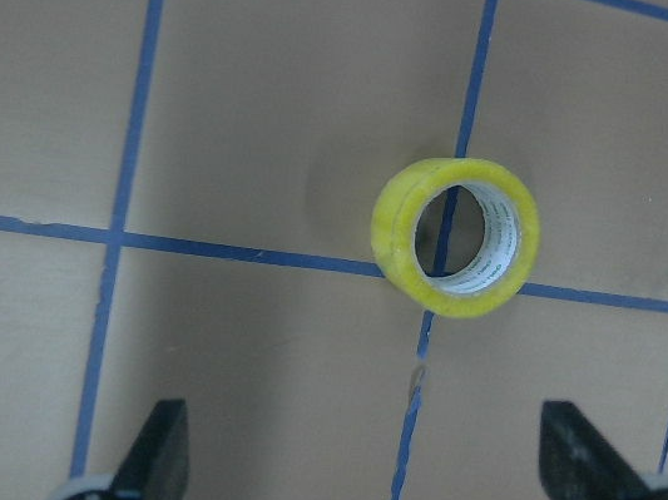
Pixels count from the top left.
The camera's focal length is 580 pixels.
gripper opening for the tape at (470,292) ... 12 centimeters
